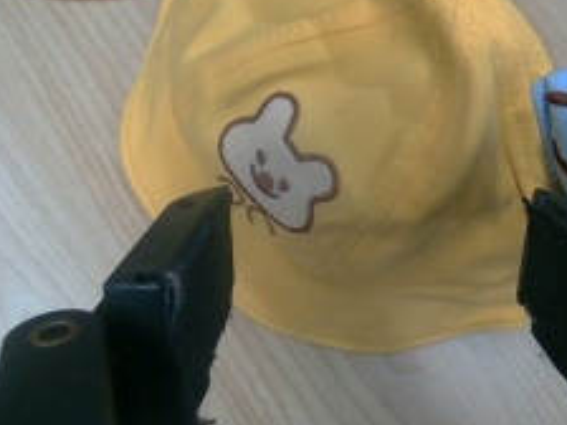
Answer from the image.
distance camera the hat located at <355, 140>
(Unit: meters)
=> 0.161 meters.
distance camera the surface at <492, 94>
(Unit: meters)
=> 0.141 meters.
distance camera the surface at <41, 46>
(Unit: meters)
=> 0.252 meters.
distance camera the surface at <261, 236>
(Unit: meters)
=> 0.209 meters.
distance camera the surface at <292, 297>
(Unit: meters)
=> 0.234 meters.
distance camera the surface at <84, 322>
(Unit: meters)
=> 0.071 meters.
